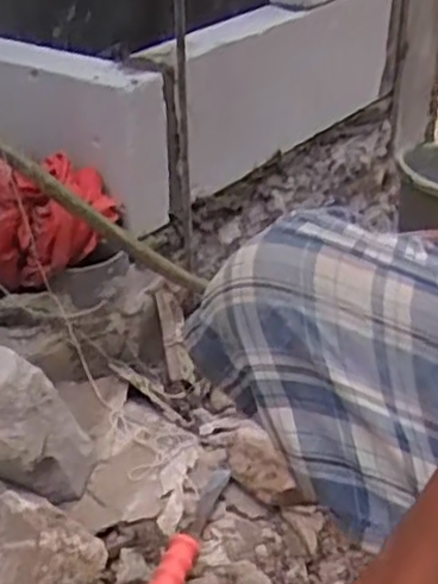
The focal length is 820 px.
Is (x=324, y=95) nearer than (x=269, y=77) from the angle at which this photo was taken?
No

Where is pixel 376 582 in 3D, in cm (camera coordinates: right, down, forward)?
(8.8, 16.2, 46.0)

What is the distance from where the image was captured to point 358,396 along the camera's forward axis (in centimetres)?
51.8

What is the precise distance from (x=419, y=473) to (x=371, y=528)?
1.82 inches

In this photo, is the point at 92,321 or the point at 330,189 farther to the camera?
the point at 330,189

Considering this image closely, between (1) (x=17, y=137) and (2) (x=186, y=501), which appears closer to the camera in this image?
(2) (x=186, y=501)

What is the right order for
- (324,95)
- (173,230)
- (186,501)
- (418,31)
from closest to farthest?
(186,501) < (173,230) < (324,95) < (418,31)

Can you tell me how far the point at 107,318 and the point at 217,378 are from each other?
0.43 meters

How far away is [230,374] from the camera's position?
1.909ft

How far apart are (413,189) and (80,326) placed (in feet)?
1.88

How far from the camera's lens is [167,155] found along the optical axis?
1.06 meters

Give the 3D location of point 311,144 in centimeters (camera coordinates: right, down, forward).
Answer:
(14.4, -23.1, 130.7)

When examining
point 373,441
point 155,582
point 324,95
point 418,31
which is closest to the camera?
point 373,441

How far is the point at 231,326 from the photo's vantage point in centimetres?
54.3

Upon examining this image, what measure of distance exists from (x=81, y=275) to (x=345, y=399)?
0.53 meters

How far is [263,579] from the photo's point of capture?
2.557 feet

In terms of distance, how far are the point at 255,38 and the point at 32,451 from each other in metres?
0.63

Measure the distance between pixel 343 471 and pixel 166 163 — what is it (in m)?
0.63

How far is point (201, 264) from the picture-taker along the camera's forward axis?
115.3 cm

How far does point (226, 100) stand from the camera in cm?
108.2

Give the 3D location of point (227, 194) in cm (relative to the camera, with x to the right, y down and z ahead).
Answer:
(1.2, -13.7, 116.3)

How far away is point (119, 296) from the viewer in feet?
3.33

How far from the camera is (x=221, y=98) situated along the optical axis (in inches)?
41.94
